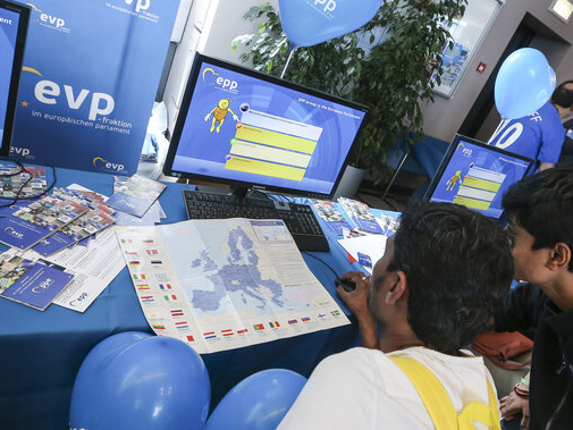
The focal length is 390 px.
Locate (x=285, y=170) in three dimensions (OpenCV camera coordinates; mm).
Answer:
(0, -161, 1405)

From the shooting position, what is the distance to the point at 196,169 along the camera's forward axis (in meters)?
1.29

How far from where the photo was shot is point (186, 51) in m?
3.11

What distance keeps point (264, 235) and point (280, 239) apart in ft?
0.18

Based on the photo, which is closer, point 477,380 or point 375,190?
point 477,380

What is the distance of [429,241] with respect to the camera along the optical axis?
800mm

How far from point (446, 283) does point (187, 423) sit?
615 millimetres

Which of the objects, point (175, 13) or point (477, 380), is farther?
point (175, 13)

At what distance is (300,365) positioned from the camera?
3.92 feet

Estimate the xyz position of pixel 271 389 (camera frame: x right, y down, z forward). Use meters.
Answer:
(-0.03, 0.37, 0.86)

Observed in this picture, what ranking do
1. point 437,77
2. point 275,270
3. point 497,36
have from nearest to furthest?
point 275,270, point 437,77, point 497,36

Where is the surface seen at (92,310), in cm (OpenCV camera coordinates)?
(-41, 20, 87)

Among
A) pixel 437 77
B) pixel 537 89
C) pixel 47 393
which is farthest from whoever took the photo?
pixel 437 77

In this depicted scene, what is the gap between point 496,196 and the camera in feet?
6.37

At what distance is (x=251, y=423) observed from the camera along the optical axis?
82cm

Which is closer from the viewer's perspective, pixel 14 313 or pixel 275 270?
pixel 14 313

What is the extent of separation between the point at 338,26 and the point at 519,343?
1.77 metres

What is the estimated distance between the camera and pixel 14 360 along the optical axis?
81cm

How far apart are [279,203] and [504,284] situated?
88cm

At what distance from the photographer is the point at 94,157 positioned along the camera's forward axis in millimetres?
1857

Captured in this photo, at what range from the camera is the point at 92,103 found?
5.69 ft

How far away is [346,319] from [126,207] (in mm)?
741

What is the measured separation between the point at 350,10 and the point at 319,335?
166 centimetres
